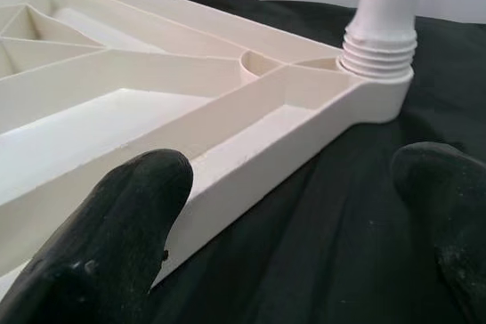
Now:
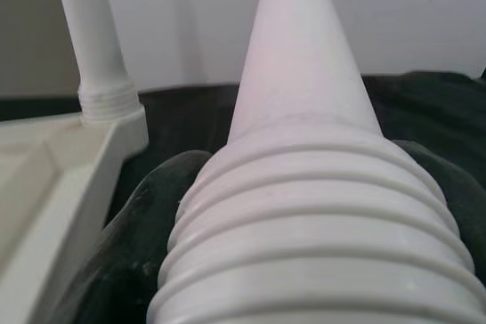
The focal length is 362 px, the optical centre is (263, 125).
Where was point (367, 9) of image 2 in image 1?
out of view
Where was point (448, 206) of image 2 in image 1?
on the gripper
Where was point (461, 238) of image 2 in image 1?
on the gripper
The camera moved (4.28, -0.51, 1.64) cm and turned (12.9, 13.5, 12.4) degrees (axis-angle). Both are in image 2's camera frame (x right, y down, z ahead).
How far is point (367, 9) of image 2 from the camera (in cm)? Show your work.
Same point in image 1: out of view, so can't triangulate
Estimated depth ≈ 45.9 cm
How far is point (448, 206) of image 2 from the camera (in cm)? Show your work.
Same point in image 1: it moves with the camera, so can't triangulate
Estimated depth ≈ 7.0 cm
